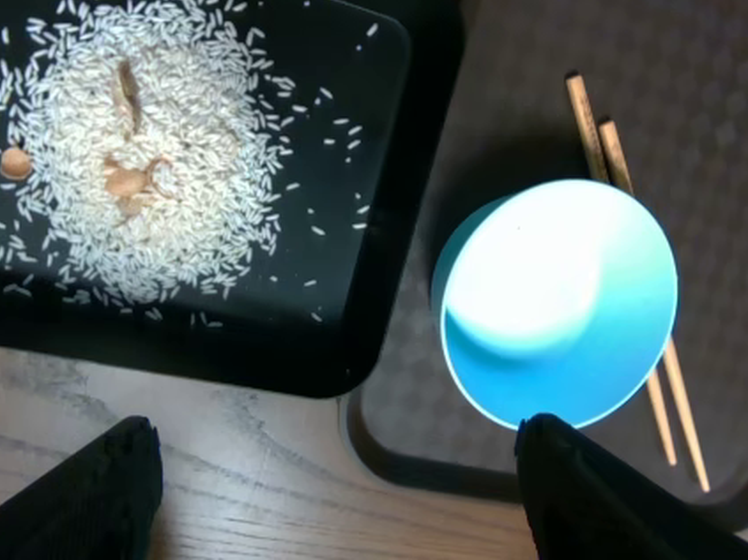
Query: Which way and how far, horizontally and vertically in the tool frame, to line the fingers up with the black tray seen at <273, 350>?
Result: 3 cm to the left, 10 cm down
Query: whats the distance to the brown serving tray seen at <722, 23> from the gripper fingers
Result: 34 cm
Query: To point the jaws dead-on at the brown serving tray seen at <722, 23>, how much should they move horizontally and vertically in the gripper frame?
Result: 21 cm to the right, 4 cm up
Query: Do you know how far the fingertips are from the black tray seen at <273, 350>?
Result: 19 cm
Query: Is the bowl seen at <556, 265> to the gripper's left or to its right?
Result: right
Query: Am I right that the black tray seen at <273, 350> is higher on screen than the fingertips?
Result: yes
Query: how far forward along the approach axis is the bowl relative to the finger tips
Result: 20 cm
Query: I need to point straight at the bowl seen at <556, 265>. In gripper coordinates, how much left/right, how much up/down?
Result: 12 cm to the right, 7 cm down
